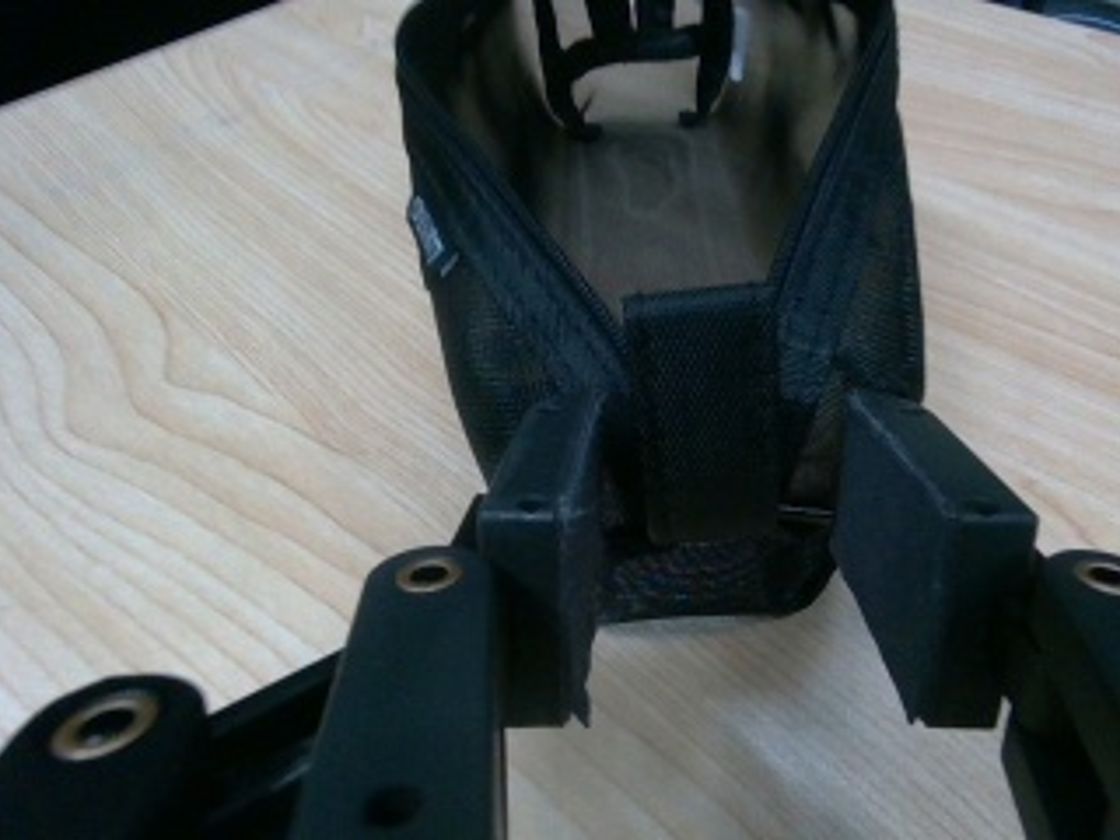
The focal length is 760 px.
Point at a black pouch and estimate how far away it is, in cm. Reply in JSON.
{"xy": [659, 204], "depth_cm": 24.0}
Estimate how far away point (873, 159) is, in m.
0.114
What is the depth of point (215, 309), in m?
0.221
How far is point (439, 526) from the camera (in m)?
0.170
